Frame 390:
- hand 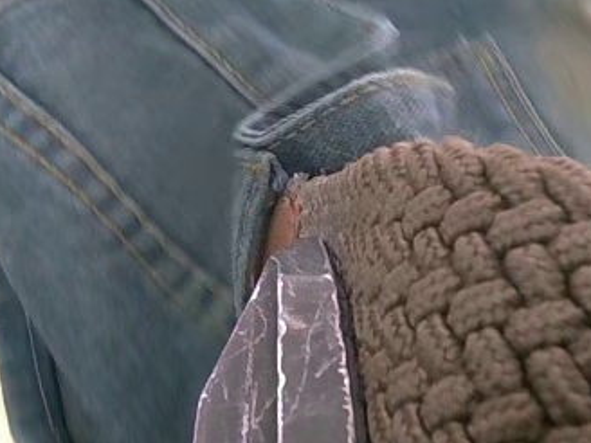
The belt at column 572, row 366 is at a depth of 2.4 inches.
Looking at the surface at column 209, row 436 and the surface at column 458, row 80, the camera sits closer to the surface at column 209, row 436.
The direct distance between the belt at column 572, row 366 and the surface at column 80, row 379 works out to 4.5 inches.
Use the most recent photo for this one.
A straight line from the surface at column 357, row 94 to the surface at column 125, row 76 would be 3.0 inches long.
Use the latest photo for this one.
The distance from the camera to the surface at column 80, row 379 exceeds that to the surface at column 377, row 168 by 2.4 inches.
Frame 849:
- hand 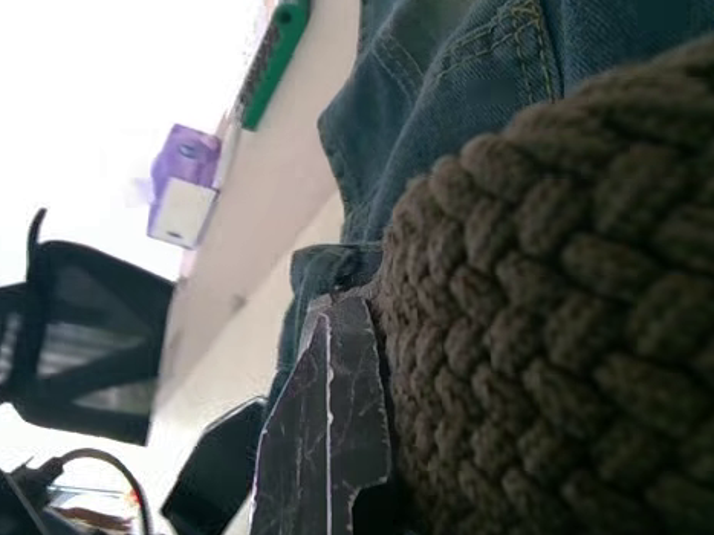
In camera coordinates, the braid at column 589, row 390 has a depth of 2.6 inches.
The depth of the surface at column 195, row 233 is 28.7 inches.
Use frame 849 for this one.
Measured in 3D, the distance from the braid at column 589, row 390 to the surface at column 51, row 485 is 9.7 inches.
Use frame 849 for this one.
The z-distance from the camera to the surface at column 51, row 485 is 9.7 inches.
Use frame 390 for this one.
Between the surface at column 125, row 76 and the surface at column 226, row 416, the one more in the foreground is the surface at column 226, row 416.
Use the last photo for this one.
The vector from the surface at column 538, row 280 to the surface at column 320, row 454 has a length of 1.2 inches.
